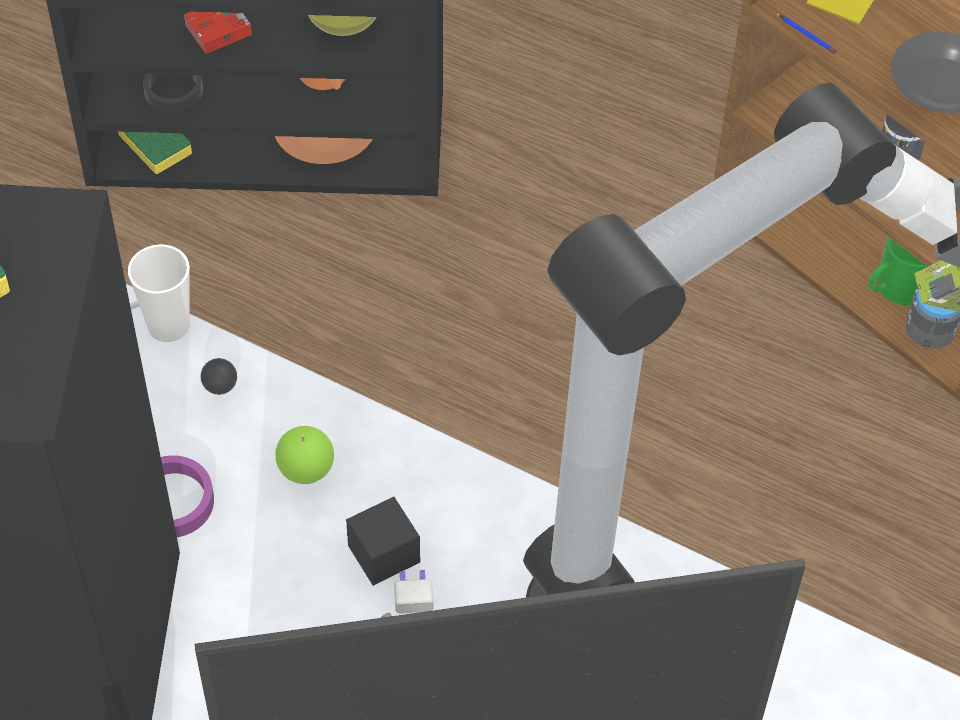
The range from the camera to the plug near (413, 594) is 237 cm.
Relative to the camera, the box near (383, 540) sits at a depth of 237 cm.
The range from the camera to the ball near (218, 376) is 251 cm.
